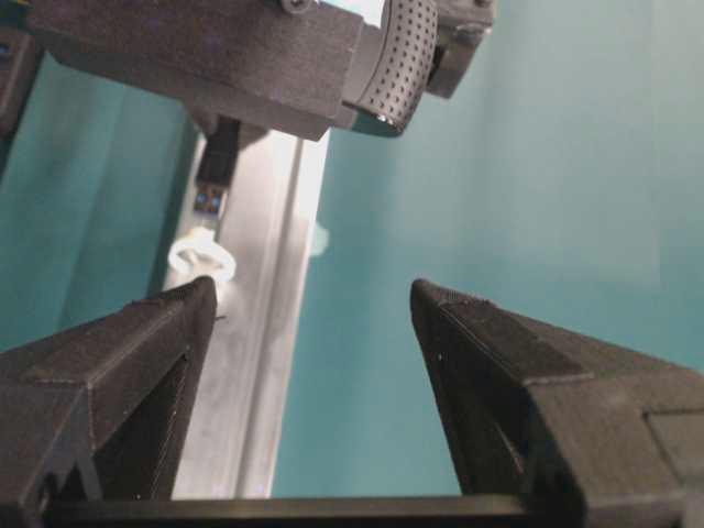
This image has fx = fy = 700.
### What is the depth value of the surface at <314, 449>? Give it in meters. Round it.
Depth: 0.31 meters.

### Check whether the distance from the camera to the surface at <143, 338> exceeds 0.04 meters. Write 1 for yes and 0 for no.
1

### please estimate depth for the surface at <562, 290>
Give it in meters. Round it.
Looks like 0.36 meters.

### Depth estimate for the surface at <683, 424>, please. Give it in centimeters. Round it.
Its depth is about 8 centimeters.

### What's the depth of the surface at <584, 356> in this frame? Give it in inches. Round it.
The camera is 4 inches from the surface at <584, 356>.

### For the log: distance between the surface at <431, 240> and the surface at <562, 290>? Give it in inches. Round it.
Best guess: 3 inches.

